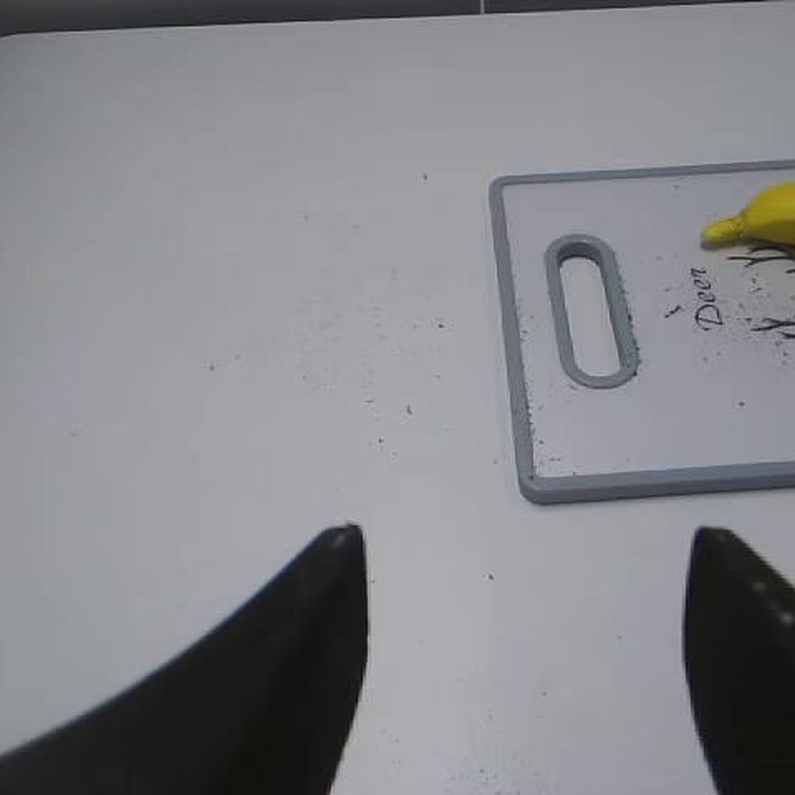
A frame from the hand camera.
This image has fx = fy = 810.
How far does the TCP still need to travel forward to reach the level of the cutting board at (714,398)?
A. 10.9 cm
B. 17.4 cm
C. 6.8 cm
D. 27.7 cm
D
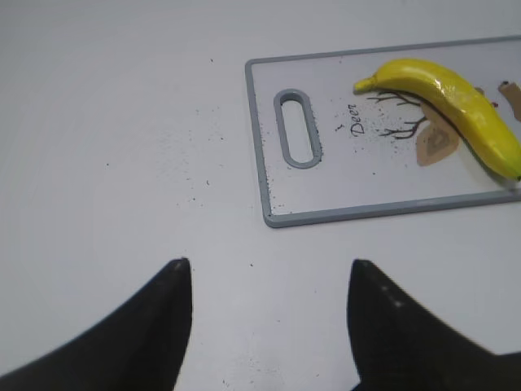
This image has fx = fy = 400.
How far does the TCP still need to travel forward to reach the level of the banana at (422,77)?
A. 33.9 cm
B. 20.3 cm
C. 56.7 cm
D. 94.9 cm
A
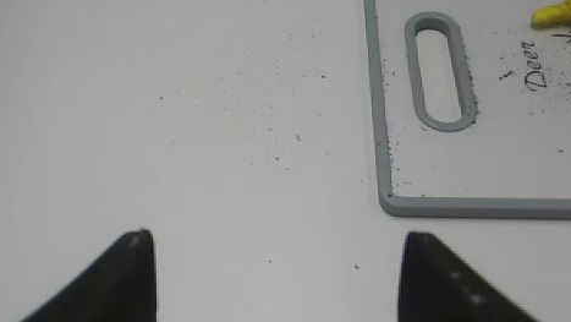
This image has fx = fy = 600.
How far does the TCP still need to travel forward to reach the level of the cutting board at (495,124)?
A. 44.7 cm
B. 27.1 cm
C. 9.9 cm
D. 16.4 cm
B
